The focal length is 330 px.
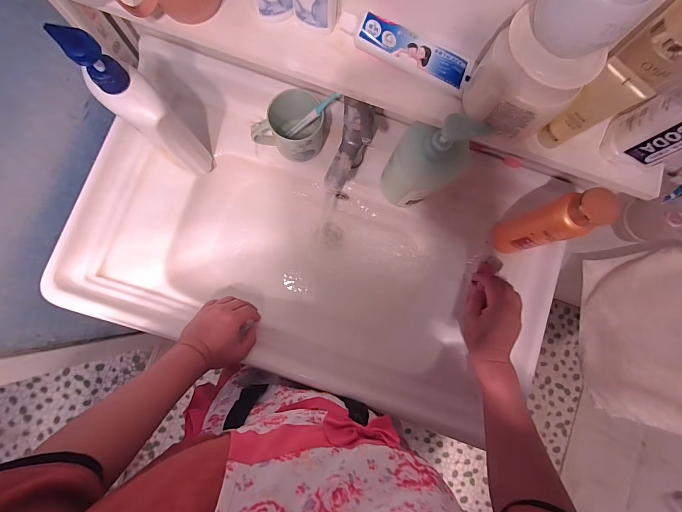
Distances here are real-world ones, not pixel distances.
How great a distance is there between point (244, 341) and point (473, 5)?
1.692ft

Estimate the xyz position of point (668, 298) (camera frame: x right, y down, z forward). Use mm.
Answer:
(570, 73, 574)

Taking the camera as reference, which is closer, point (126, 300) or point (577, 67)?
point (577, 67)

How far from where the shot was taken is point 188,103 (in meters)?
0.608

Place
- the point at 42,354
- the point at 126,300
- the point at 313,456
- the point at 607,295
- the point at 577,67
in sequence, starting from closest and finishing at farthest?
the point at 313,456, the point at 577,67, the point at 126,300, the point at 42,354, the point at 607,295

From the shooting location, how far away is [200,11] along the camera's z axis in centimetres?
36.7

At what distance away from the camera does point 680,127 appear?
0.988 ft

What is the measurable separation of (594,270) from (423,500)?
0.744 m

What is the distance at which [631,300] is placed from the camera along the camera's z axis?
0.639 m

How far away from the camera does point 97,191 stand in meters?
0.558

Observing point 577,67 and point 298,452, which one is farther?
point 577,67

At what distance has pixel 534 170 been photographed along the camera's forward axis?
1.842ft

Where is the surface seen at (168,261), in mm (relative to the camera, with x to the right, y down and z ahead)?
(-306, 10, 585)

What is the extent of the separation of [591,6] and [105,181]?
2.189 feet

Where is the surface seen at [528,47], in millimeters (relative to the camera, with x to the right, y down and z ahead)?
(164, -183, 289)

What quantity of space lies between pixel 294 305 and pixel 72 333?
0.498 m

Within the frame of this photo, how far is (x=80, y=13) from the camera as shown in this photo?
0.481 metres

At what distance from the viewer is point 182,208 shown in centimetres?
60.1

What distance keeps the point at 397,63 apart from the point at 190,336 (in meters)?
0.456

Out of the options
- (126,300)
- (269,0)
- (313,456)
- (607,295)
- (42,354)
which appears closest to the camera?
(313,456)

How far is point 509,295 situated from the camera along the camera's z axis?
0.489 metres

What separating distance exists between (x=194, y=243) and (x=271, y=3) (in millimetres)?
414
